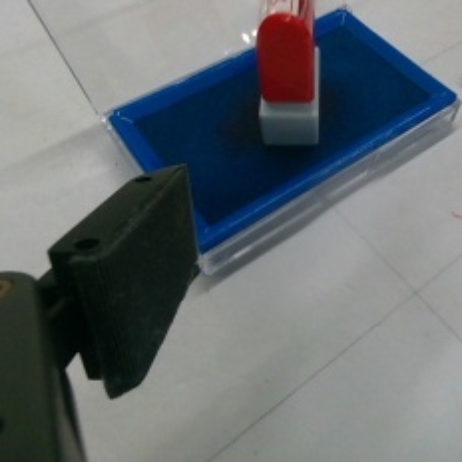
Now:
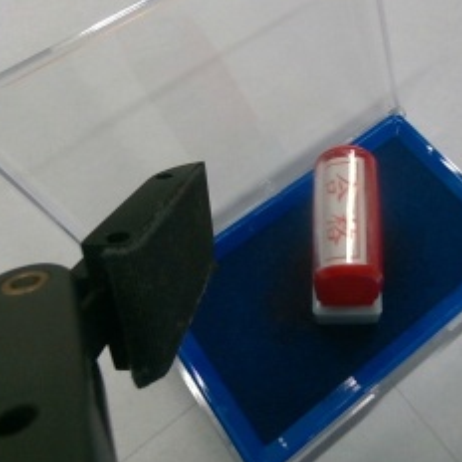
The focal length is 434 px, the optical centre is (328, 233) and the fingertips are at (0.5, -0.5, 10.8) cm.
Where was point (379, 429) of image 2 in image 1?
[318, 236]
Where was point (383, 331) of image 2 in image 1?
[320, 150]
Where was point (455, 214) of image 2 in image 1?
[391, 76]
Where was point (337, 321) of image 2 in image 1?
[281, 141]
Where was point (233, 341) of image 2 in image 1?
[188, 155]
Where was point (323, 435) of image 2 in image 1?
[260, 223]
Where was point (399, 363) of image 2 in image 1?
[333, 173]
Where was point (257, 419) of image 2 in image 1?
[204, 207]
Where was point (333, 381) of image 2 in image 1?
[273, 184]
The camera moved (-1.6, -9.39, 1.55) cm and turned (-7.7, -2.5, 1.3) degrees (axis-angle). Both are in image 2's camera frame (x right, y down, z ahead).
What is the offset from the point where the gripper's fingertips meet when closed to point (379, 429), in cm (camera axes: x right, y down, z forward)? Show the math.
Same point in image 1: (318, 236)
Lens distortion: small
Corrected for the turn = (318, 236) rotated by (7.7, 2.5, -1.3) degrees = (336, 177)
Disparity in y = 177 - 429 = -252 px
Pixels from centre = 177 - 233 = -56 px
Depth = (focal length · move down - pixels from centre · move ahead) / disparity = (434 · (-9.39) - (-56) · 1.55) / (-252) = (-4075.26 - (-86.8)) / (-252) = -3988.46 / (-252) = 15.8 cm
Right of the camera = (x - centre x) · depth / focal length = (379 - 328) · 15.8 / 434 = 1.9 cm
Down from the camera = (y - centre y) · depth / focal length = (429 - 233) · 15.8 / 434 = 7.1 cm
From the fingertips = (right, down, depth) - fingertips = (1.9, 7.1, 15.8) - (0.5, -0.5, 10.8) = (1.4, 7.6, 5.0) cm
Would the fingertips close on that exact spot? no
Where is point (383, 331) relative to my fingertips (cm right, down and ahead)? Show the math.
Same point in image 1: (320, 150)
Lens distortion: small
Corrected for the turn = (320, 150) rotated by (7.7, 2.5, -1.3) degrees = (336, 88)
Disparity in y = 88 - 331 = -243 px
Pixels from centre = 88 - 233 = -145 px
Depth = (focal length · move down - pixels from centre · move ahead) / disparity = (434 · (-9.39) - (-145) · 1.55) / (-243) = (-4075.26 - (-224.75)) / (-243) = -3850.51 / (-243) = 15.8 cm
Right of the camera = (x - centre x) · depth / focal length = (383 - 328) · 15.8 / 434 = 2.0 cm
Down from the camera = (y - centre y) · depth / focal length = (331 - 233) · 15.8 / 434 = 3.6 cm
From the fingertips = (right, down, depth) - fingertips = (2.0, 3.6, 15.8) - (0.5, -0.5, 10.8) = (1.5, 4.1, 5.0) cm
Would the fingertips close on that exact spot? no
